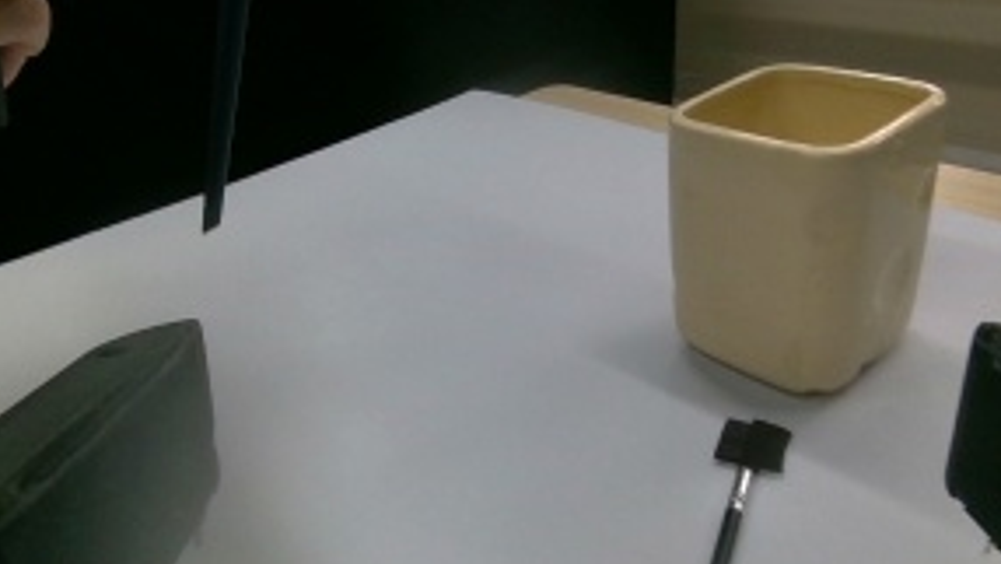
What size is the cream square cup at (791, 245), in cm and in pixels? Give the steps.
Actual size ≈ 13.3 cm
Edges: (774, 381), (815, 69)
Apparent size = √((815 - 774)² + (381 - 69)²) = 315 px
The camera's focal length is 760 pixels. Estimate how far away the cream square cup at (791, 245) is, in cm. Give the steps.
Depth = focal length · actual size / apparent size = 760 · 13.3 / 315 = 32.1 cm
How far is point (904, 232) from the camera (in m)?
0.285
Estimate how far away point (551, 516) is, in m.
0.277
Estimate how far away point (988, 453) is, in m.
0.084
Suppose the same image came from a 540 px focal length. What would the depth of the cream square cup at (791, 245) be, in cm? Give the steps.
Depth = focal length · actual size / apparent size = 540 · 13.3 / 315 = 22.8 cm
